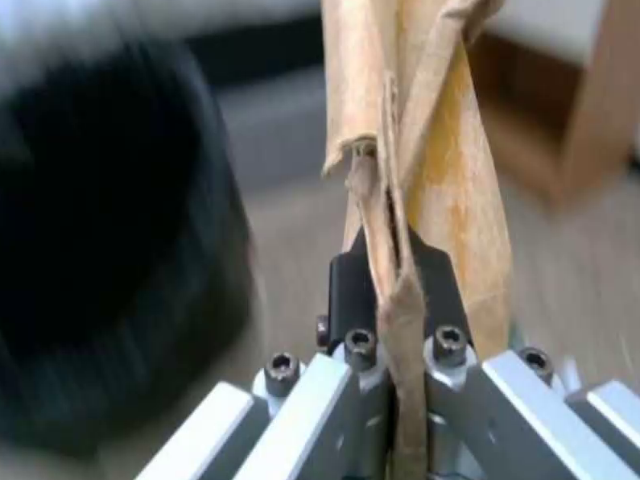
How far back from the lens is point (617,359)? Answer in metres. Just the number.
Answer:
0.669
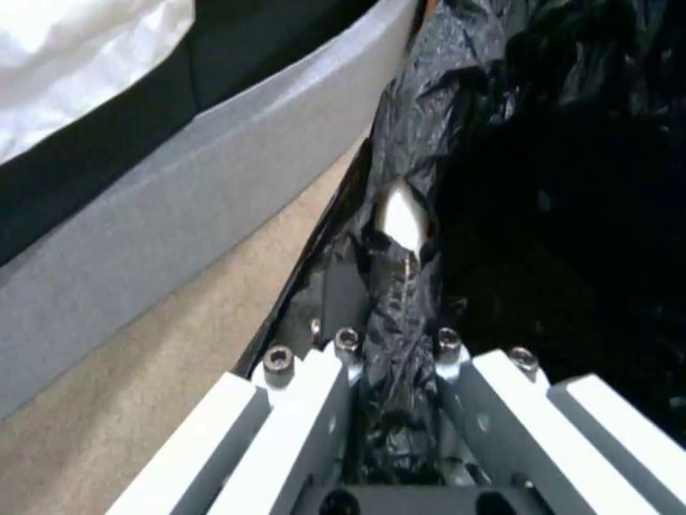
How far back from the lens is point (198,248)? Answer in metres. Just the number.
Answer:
0.537
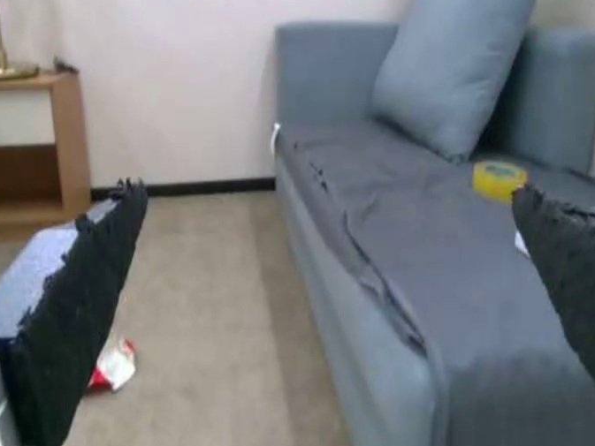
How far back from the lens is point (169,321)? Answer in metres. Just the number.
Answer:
1.205
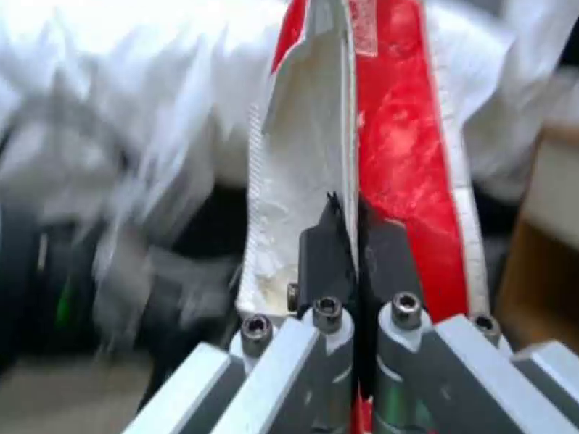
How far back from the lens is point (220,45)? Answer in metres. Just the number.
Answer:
0.572
